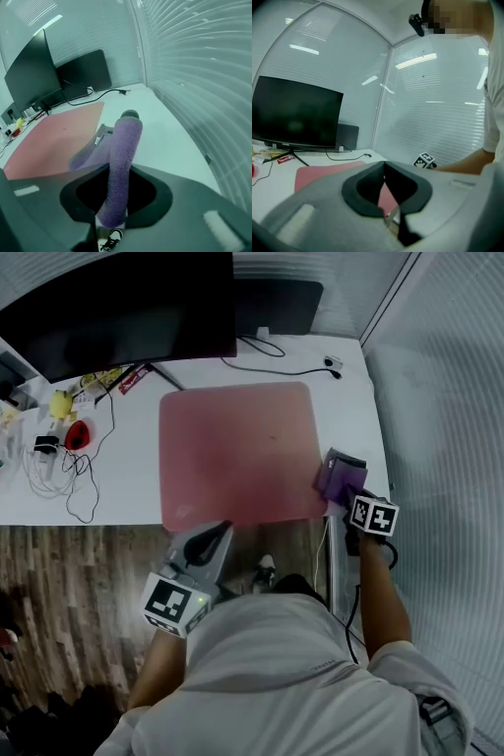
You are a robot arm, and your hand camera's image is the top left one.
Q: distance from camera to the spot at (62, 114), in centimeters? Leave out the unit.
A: 39.5
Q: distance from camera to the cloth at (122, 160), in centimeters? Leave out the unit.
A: 9.5
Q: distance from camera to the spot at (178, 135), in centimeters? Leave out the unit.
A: 18.0
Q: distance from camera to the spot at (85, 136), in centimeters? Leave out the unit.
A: 23.3
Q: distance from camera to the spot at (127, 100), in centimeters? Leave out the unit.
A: 36.1
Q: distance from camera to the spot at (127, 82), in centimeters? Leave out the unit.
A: 56.6
